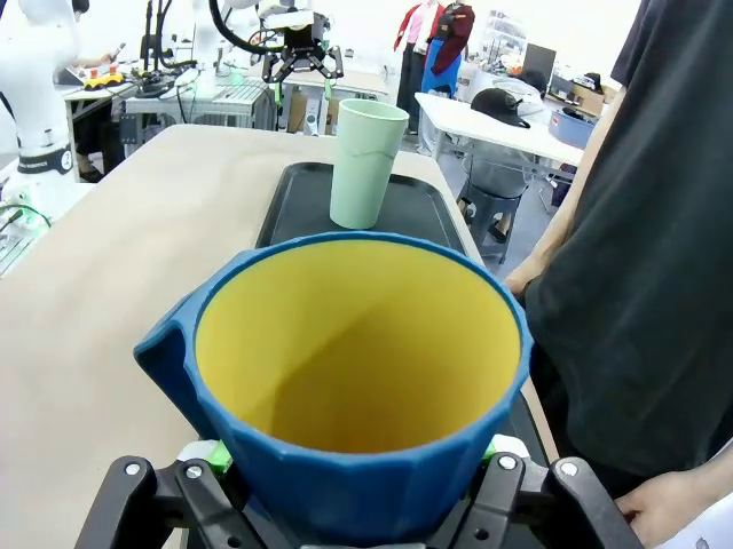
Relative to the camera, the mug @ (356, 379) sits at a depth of 14 centimeters.
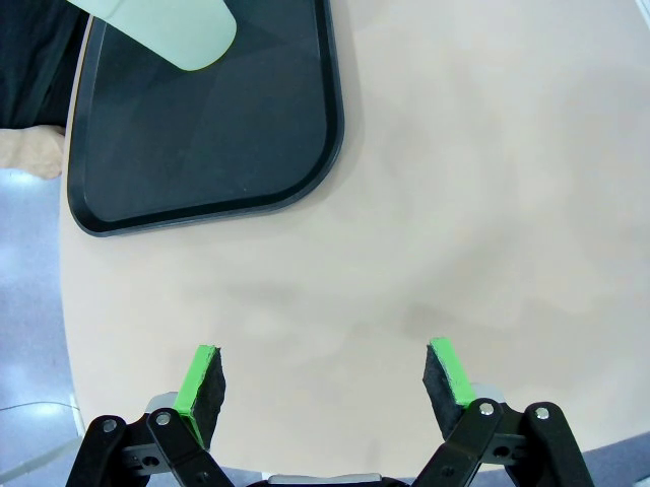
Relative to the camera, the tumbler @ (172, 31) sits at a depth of 21 centimeters.
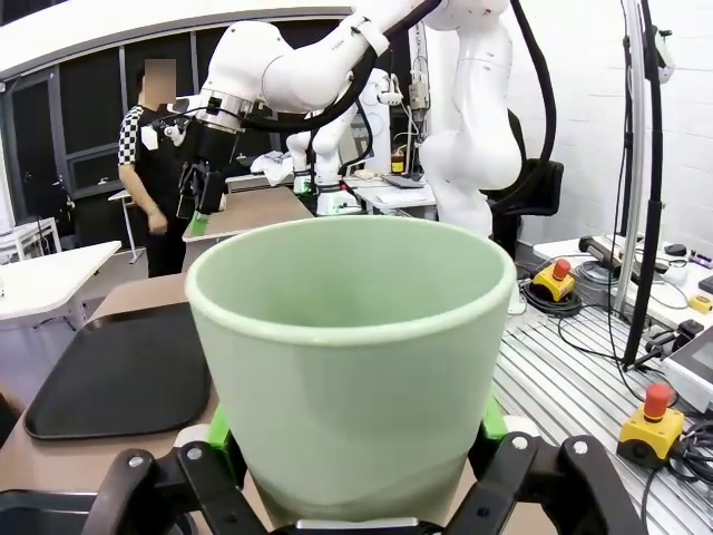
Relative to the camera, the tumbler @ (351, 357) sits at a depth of 7 centimeters.
